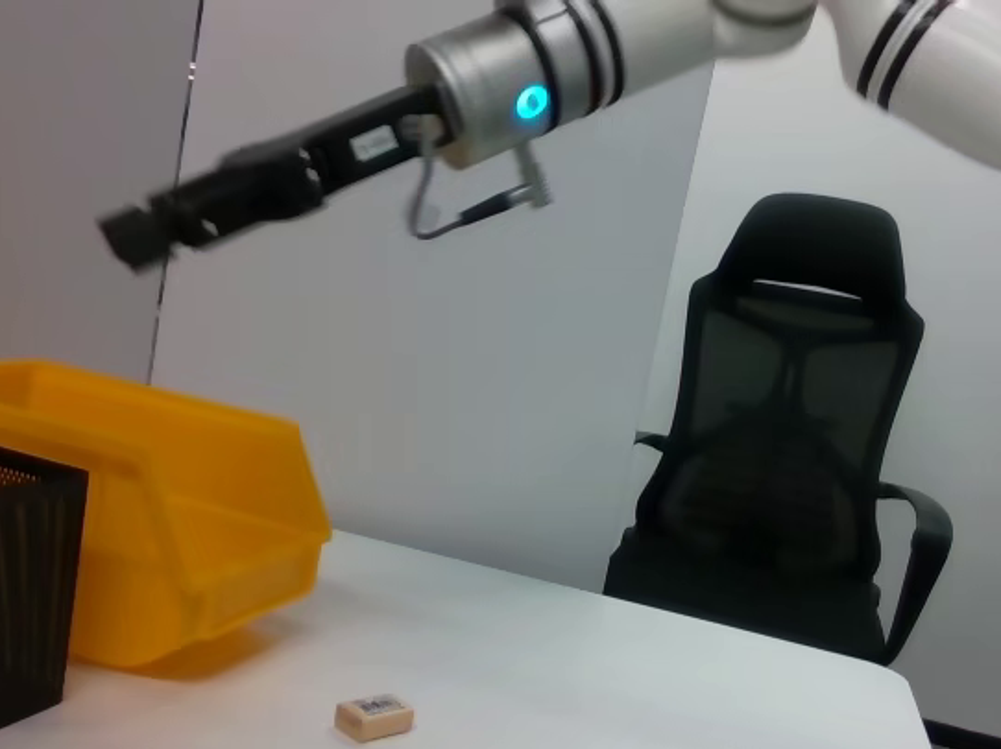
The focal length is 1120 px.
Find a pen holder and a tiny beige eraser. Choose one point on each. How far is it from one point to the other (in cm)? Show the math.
Pen holder: at (12, 506), depth ≈ 45.7 cm
Tiny beige eraser: at (373, 718), depth ≈ 52.9 cm
Difference across the image ≈ 17.1 cm
Depth difference = 52.9 − 45.7 = 7.2 cm
Total distance = √(difference across the image² + depth difference²) = √(17.1² + 7.2²) = 18.6 cm
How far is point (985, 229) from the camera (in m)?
2.354
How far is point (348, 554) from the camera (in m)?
0.837
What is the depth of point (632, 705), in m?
0.644
